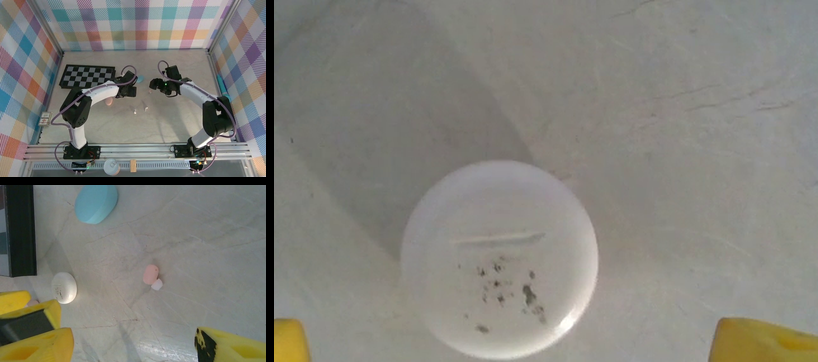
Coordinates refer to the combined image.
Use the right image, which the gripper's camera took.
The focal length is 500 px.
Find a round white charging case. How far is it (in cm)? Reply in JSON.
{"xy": [501, 259], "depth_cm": 11.7}
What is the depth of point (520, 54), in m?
0.138
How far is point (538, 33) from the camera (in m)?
0.138
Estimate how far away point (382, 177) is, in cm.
13.8
